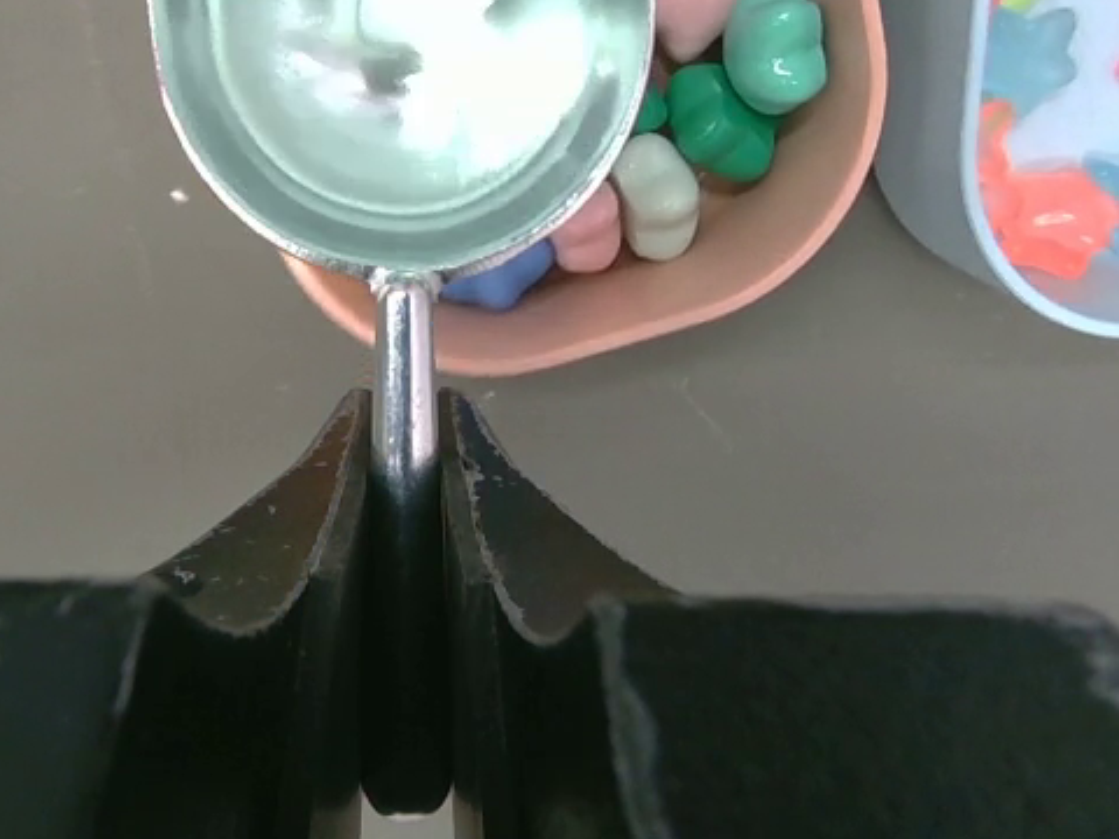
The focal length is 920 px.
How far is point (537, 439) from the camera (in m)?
0.208
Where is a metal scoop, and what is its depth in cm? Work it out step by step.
Position in the image: (301, 120)
Endpoints: (185, 147), (618, 147)
Size in the image = 618 − 185 = 433 px
Real size ≈ 5.2 cm
Distance from the camera = focal length × real size / size in the image = 920 × 5.2 / 433 = 11.0 cm
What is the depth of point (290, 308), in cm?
19.8
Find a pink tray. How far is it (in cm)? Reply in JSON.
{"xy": [763, 231], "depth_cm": 16.3}
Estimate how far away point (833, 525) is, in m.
0.216
